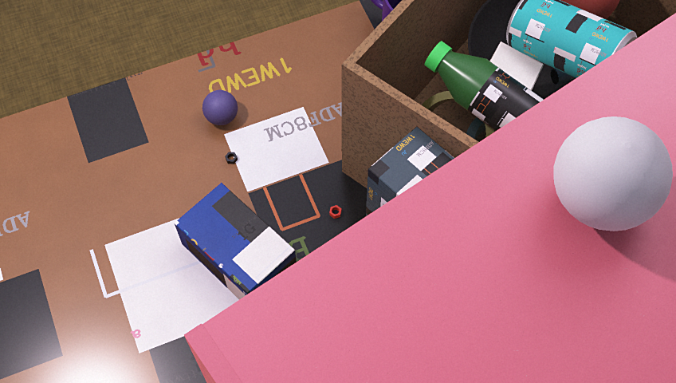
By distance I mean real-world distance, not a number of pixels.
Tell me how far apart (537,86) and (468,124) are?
9.5 cm

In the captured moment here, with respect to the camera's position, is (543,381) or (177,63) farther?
(177,63)

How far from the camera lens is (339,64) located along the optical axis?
46.15 inches

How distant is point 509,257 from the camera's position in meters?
0.47

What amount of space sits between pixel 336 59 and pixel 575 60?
0.34 m

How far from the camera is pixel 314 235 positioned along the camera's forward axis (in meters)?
1.06

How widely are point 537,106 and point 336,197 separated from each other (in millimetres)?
588

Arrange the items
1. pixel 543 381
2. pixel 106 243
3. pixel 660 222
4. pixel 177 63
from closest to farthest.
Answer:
pixel 543 381 < pixel 660 222 < pixel 106 243 < pixel 177 63

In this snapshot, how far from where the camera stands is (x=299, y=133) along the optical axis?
1.13m

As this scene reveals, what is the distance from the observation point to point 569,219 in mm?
479

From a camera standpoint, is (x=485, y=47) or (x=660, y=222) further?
(x=485, y=47)

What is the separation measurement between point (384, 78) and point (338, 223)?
179mm

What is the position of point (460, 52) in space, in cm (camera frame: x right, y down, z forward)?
(15.6, -17.7, 117.6)

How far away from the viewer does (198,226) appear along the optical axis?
3.298ft

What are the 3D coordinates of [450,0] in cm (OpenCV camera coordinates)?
(12.7, -21.5, 104.0)

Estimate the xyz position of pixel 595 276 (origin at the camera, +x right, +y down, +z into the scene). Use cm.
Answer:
(12.9, 4.3, 46.5)

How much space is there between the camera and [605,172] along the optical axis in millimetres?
433

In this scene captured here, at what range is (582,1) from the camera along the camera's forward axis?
1013mm

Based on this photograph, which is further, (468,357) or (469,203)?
(469,203)

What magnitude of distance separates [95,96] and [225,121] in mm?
177

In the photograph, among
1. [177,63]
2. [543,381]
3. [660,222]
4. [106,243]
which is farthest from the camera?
[177,63]

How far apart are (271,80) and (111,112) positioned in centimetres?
20.2

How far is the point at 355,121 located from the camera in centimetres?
97.9
